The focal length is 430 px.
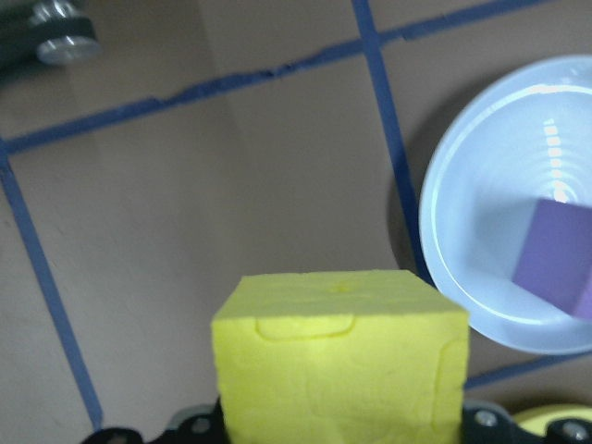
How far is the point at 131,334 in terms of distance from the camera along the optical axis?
294mm

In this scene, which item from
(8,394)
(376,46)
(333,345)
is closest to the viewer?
(333,345)

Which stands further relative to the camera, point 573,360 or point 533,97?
point 573,360

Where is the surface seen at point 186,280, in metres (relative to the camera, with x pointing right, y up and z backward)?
(-0.076, -0.040, -0.288)

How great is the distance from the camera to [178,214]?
28.1 centimetres

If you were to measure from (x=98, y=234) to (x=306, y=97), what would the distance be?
6.40 inches

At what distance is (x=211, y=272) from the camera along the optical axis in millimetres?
288

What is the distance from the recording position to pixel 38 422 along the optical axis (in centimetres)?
30.3

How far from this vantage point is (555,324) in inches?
11.46

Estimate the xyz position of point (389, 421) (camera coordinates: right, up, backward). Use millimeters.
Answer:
(22, -50, -106)

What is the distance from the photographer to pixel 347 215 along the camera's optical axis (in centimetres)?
28.3

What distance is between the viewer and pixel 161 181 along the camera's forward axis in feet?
0.909

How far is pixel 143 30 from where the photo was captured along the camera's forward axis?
0.860 ft

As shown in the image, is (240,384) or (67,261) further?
(67,261)

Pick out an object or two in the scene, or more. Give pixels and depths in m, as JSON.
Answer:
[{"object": "yellow block", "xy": [340, 357], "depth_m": 0.102}]

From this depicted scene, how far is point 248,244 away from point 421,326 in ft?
0.638

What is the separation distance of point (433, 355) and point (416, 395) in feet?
0.036

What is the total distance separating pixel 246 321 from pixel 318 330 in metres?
0.017
